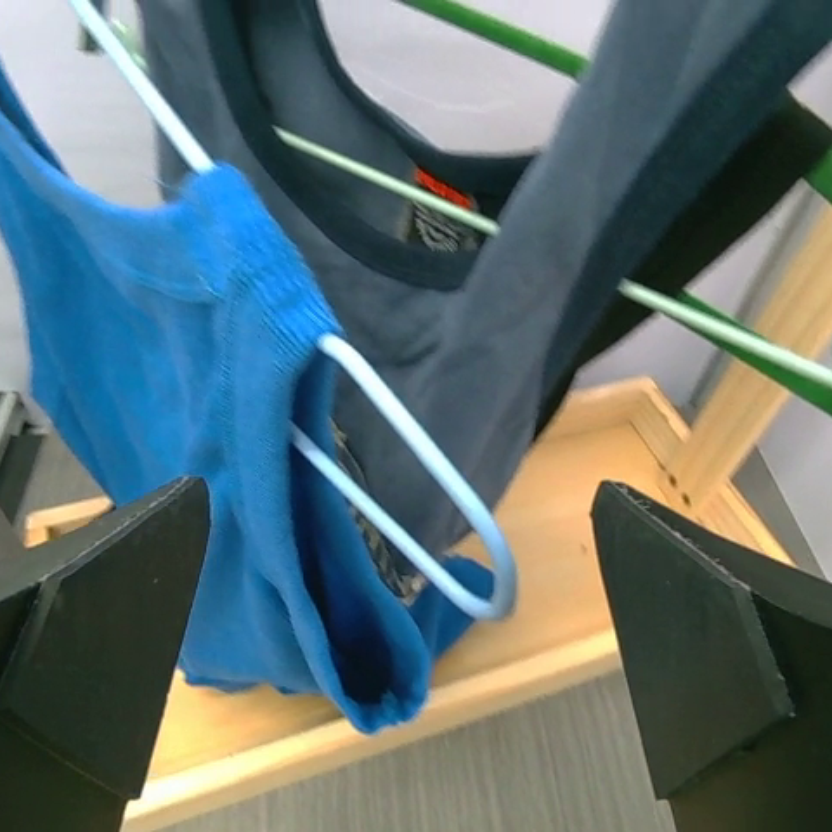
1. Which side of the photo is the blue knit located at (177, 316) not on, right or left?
Right.
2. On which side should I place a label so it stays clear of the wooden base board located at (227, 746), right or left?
Right.
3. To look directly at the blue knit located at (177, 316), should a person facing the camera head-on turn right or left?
Right.
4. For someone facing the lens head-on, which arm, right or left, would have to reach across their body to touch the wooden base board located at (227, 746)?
Left.
